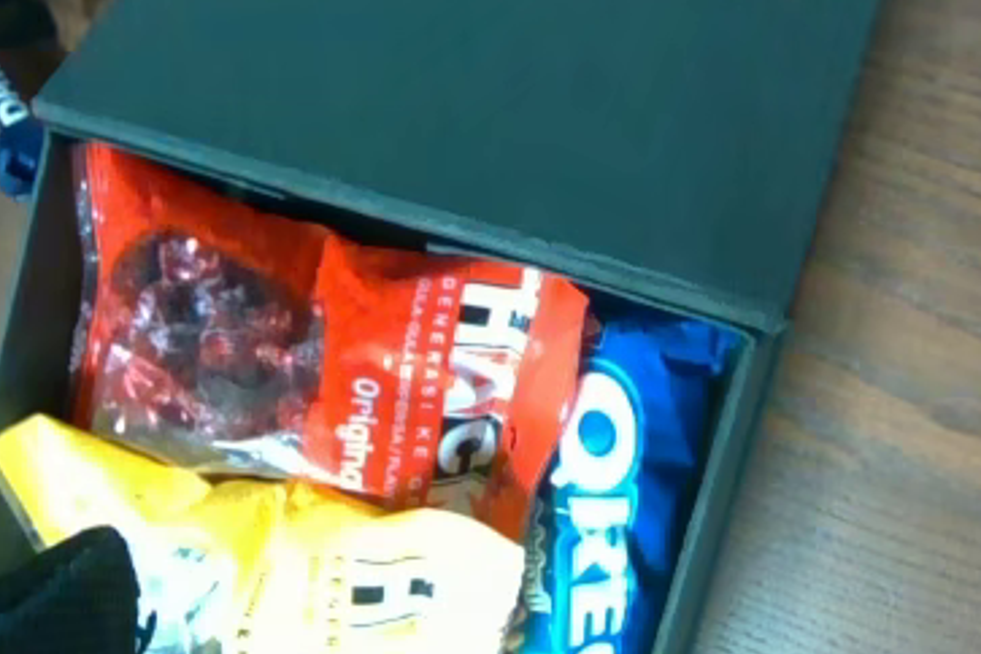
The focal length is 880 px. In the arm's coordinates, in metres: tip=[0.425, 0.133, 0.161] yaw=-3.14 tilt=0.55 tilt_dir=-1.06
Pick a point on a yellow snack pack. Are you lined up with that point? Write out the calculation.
Yellow snack pack: at (331, 604)
Where the gripper would land: (704, 433)
Error right in the picture ~ -0.086 m
Error up in the picture ~ -0.041 m
Picture right, in the arm's axes = (cos(yaw), sin(yaw)) = (cos(-3.14), sin(-3.14)) = (-1.000, -0.002)
Picture up, in the arm's axes = (-sin(yaw), cos(yaw)) = (0.002, -1.000)
Move = error right * picture right + error up * picture up = -0.086 * (-1.000, -0.002) + (-0.041) * (0.002, -1.000) = (0.086, 0.041) m
Goal = tip + move = (0.425, 0.133) + (0.086, 0.041) = (0.511, 0.174) m
Length of the move = sqrt(0.086**2 + 0.041**2) = 0.095 m
Lined up (within 0.02 m)? 0.095 >= 0.02, so no
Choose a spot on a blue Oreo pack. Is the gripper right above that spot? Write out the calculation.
Blue Oreo pack: at (620, 485)
Where the gripper would land: (704, 433)
Error right in the picture ~ -0.020 m
Error up in the picture ~ -0.013 m
Picture right, in the arm's axes = (cos(yaw), sin(yaw)) = (cos(-3.14), sin(-3.14)) = (-1.000, -0.002)
Picture up, in the arm's axes = (-sin(yaw), cos(yaw)) = (0.002, -1.000)
Move = error right * picture right + error up * picture up = -0.020 * (-1.000, -0.002) + (-0.013) * (0.002, -1.000) = (0.020, 0.013) m
Goal = tip + move = (0.425, 0.133) + (0.020, 0.013) = (0.445, 0.146) m
Length of the move = sqrt(0.020**2 + 0.013**2) = 0.024 m
Lined up (within 0.02 m)? 0.024 >= 0.02, so no
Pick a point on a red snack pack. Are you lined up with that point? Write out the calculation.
Red snack pack: at (295, 355)
Where the gripper would land: (704, 433)
Error right in the picture ~ -0.110 m
Error up in the picture ~ 0.019 m
Picture right, in the arm's axes = (cos(yaw), sin(yaw)) = (cos(-3.14), sin(-3.14)) = (-1.000, -0.002)
Picture up, in the arm's axes = (-sin(yaw), cos(yaw)) = (0.002, -1.000)
Move = error right * picture right + error up * picture up = -0.110 * (-1.000, -0.002) + 0.019 * (0.002, -1.000) = (0.110, -0.019) m
Goal = tip + move = (0.425, 0.133) + (0.110, -0.019) = (0.535, 0.114) m
Length of the move = sqrt(0.110**2 + (-0.019)**2) = 0.112 m
Lined up (within 0.02 m)? 0.112 >= 0.02, so no
